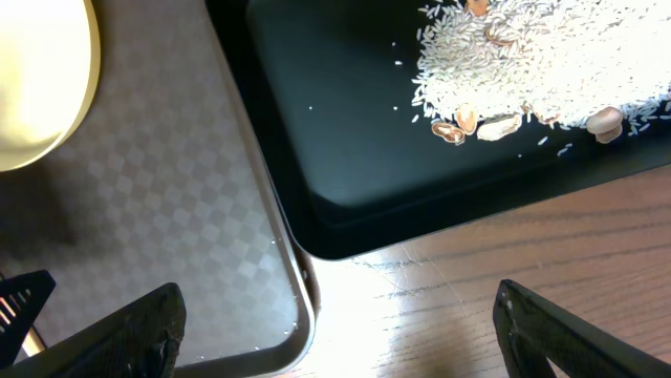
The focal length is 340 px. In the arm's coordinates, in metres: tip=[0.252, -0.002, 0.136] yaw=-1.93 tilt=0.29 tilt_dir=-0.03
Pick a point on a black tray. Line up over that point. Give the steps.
Black tray: at (379, 185)
Spot straight below the gripper: (353, 205)
Error right in the picture ≈ 0.017 m
Error up in the picture ≈ 0.015 m
Picture right, in the arm's axes = (cos(yaw), sin(yaw)) = (cos(-1.93), sin(-1.93)) = (-0.352, -0.936)
Picture up, in the arm's axes = (-sin(yaw), cos(yaw)) = (0.936, -0.352)
Move = error right × picture right + error up × picture up = 0.017 × (-0.352, -0.936) + 0.015 × (0.936, -0.352) = (0.008, -0.021) m
Target = tip + move = (0.252, -0.002) + (0.008, -0.021) = (0.260, -0.023) m
Length of the move = √(0.008² + (-0.021)²) = 0.022 m
Lined up already (within 0.02 m)? 0.022 ≥ 0.02, so no
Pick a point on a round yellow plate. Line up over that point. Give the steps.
Round yellow plate: at (49, 38)
Spot straight below the gripper: (353, 205)
Error right in the picture ≈ -0.215 m
Error up in the picture ≈ 0.115 m
Picture right, in the arm's axes = (cos(yaw), sin(yaw)) = (cos(-1.93), sin(-1.93)) = (-0.352, -0.936)
Picture up, in the arm's axes = (-sin(yaw), cos(yaw)) = (0.936, -0.352)
Move = error right × picture right + error up × picture up = -0.215 × (-0.352, -0.936) + 0.115 × (0.936, -0.352) = (0.183, 0.161) m
Target = tip + move = (0.252, -0.002) + (0.183, 0.161) = (0.435, 0.159) m
Length of the move = √(0.183² + 0.161²) = 0.244 m
Lined up already (within 0.02 m)? 0.244 ≥ 0.02, so no
